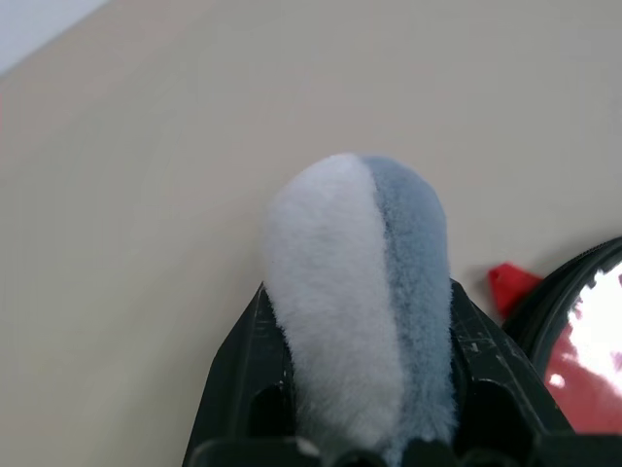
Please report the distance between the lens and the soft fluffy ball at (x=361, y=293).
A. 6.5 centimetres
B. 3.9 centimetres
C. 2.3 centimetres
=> A.
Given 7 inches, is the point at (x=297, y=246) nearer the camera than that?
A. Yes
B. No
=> A.
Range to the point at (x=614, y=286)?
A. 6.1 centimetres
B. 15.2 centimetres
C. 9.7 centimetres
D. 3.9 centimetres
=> B.
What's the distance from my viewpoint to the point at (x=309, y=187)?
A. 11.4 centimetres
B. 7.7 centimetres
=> B.
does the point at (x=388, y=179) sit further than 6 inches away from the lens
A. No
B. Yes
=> A.
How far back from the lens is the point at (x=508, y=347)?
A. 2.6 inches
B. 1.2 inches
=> A.
